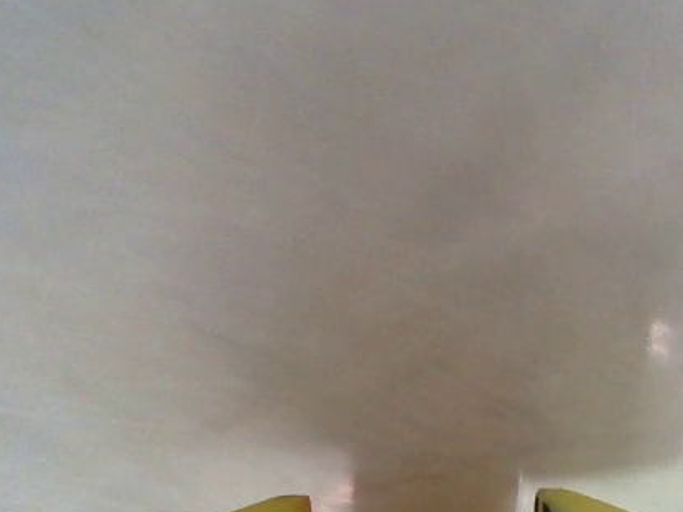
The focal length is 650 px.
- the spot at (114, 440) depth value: 111 millimeters
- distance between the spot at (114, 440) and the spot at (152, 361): 18 millimeters
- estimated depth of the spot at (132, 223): 95 millimeters
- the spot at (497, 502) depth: 101 millimeters
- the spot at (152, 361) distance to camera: 103 millimeters
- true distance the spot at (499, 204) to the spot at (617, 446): 42 millimeters
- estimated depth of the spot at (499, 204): 84 millimeters
